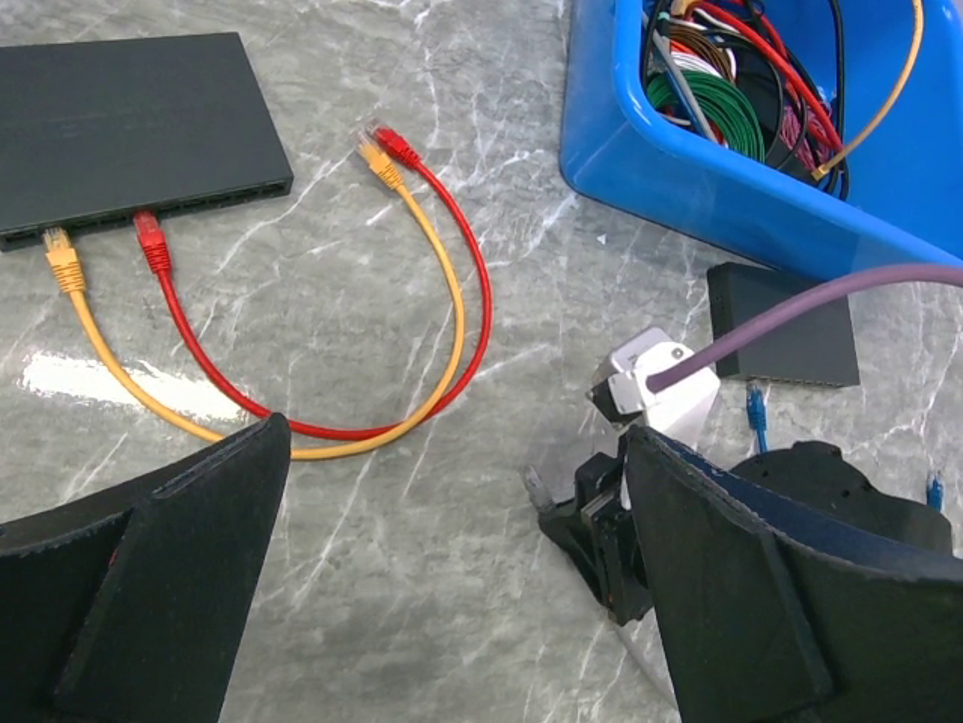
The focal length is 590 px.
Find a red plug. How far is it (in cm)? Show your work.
Location: (152, 237)
Endpoints: (140, 210), (166, 273)
Size in pixels = √((166 - 140)² + (273 - 210)²) = 68 px
Real size ≈ 3.7 cm
Distance = focal length · real size / size in pixels = 590 · 3.7 / 68 = 32.1 cm
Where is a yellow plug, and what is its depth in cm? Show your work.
Location: (62, 255)
Endpoints: (53, 229), (73, 291)
Size in pixels = √((73 - 53)² + (291 - 229)²) = 65 px
Real size ≈ 3.4 cm
Distance = focal length · real size / size in pixels = 590 · 3.4 / 65 = 30.9 cm
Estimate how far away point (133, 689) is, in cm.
8.5
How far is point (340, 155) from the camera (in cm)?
40.4
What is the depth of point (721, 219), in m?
0.473
